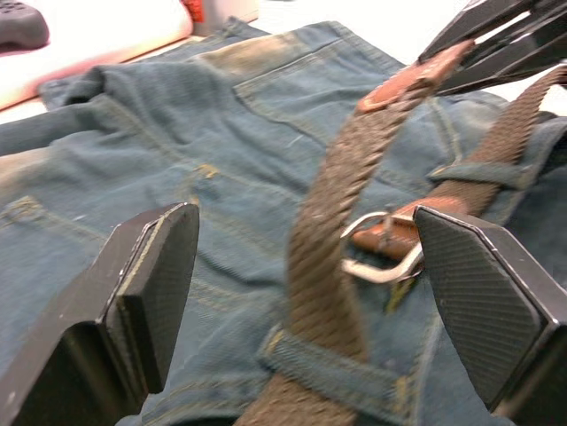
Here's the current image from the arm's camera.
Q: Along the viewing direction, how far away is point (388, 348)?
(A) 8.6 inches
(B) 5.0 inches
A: B
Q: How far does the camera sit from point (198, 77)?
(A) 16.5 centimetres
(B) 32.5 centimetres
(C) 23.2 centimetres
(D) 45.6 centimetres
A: B
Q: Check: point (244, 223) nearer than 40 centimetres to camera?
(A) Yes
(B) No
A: A
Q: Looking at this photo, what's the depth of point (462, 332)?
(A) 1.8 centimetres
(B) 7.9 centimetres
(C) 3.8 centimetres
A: B
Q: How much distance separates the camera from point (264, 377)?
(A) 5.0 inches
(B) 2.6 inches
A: A
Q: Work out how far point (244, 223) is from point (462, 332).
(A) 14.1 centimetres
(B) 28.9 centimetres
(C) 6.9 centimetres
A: A
